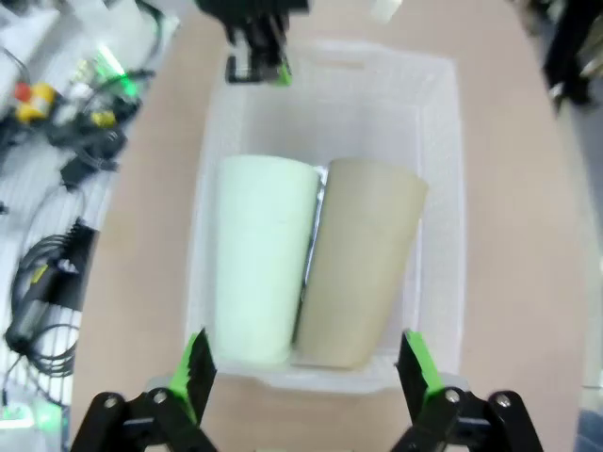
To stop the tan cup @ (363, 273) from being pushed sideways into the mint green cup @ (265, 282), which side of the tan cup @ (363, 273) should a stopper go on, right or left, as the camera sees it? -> left
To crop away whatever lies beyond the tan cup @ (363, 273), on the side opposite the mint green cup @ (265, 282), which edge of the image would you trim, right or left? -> right
